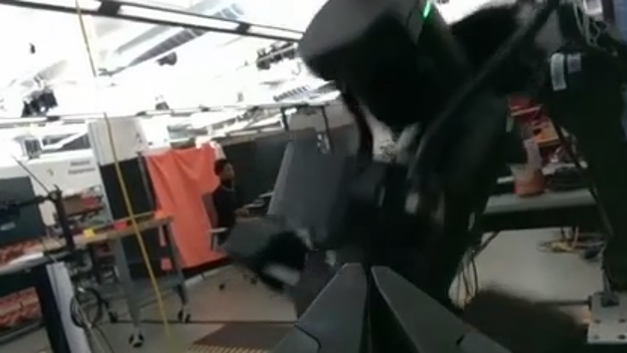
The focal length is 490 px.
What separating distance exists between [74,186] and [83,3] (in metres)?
2.193

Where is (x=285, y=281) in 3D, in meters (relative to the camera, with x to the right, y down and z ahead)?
(-0.015, 0.057, 0.263)

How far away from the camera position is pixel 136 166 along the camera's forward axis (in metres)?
4.678

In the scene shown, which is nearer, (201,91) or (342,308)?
(342,308)

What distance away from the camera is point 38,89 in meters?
4.832

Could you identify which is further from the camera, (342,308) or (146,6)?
(146,6)

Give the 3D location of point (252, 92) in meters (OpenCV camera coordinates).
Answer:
(-0.679, -0.924, 5.516)

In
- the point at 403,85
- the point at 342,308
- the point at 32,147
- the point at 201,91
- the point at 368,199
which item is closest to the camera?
the point at 342,308

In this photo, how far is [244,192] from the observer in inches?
193.32

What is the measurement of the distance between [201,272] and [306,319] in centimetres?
544.5

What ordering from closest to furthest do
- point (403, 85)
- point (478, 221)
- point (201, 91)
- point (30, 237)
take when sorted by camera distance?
1. point (403, 85)
2. point (478, 221)
3. point (30, 237)
4. point (201, 91)

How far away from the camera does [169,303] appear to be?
14.968 feet

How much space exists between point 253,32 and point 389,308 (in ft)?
14.888

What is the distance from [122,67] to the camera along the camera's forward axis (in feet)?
16.793

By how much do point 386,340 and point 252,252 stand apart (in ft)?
0.592

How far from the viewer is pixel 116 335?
13.653 feet

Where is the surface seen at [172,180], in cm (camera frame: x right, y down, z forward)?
(-146.4, 4.6, 511.0)

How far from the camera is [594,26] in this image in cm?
44.6

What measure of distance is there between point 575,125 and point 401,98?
14.33 inches

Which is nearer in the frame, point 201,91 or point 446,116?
point 446,116

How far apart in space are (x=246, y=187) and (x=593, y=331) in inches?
172.66

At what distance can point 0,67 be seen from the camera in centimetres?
459.9

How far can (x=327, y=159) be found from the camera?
195 mm
